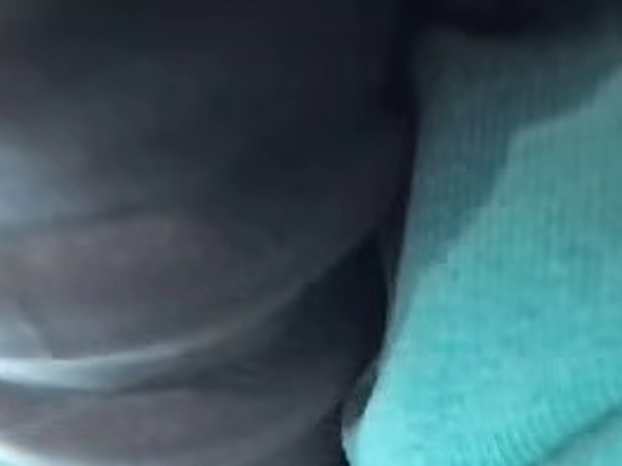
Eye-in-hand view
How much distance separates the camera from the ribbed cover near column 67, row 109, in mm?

42 millimetres

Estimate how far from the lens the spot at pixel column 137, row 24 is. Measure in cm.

4.1 centimetres

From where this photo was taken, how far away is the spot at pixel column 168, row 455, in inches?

2.2 inches

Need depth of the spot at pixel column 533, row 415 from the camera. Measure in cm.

5.0 centimetres

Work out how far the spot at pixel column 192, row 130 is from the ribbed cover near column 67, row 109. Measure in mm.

6 millimetres

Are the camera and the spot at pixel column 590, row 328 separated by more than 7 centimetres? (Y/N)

N

